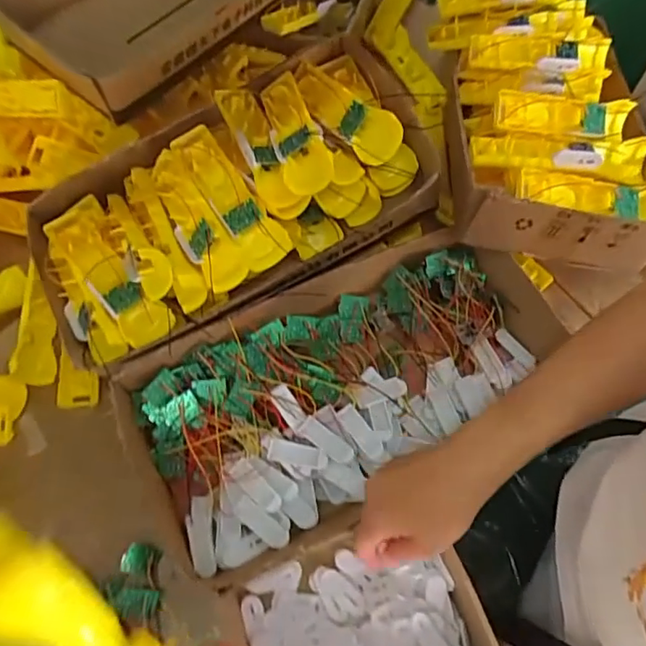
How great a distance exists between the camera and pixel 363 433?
1.729 ft

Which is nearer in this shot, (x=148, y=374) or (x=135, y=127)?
(x=148, y=374)

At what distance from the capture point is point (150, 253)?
48.0 centimetres

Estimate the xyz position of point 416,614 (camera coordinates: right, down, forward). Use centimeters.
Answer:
(8.5, 26.7, 48.7)

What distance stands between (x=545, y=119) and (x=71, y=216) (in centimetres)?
51.1

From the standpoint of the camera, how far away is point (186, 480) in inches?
21.11

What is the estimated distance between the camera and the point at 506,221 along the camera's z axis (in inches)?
20.84

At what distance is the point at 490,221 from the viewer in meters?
0.53

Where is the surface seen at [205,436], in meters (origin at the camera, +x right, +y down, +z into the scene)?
(-0.116, 0.112, 0.526)

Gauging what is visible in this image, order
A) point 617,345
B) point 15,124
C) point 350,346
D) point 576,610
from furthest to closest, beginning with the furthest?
point 15,124
point 350,346
point 576,610
point 617,345

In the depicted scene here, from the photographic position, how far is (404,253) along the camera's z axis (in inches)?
22.93

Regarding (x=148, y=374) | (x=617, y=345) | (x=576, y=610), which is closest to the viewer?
(x=617, y=345)

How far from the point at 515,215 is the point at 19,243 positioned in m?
0.58

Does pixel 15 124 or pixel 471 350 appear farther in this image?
pixel 15 124

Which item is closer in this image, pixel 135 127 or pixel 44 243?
pixel 44 243

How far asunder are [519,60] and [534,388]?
1.412ft

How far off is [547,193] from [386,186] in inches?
6.38

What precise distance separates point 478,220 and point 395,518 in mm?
300

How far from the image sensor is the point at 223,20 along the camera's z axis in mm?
640

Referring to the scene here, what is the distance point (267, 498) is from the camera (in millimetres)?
498

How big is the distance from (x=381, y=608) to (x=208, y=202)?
1.380 feet

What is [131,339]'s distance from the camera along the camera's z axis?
0.52m

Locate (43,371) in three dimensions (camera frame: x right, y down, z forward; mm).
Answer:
(-314, 55, 598)
